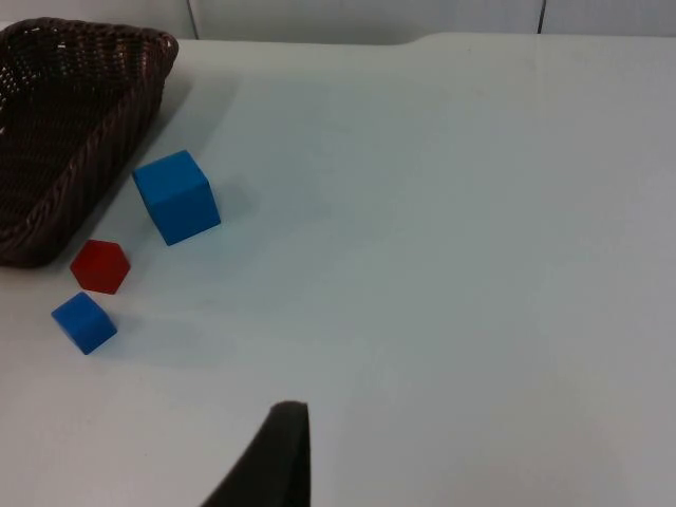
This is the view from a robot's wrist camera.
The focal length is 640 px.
[request] Going by depth from the camera, is pixel 646,455 the nearer one relative to pixel 484,211?
[reply] yes
[request] Going by depth from the camera, is pixel 108,430 the nearer one relative to pixel 105,133?
[reply] yes
[request] Going by depth from the camera, is pixel 170,235 the nearer one relative to pixel 658,326?
[reply] no
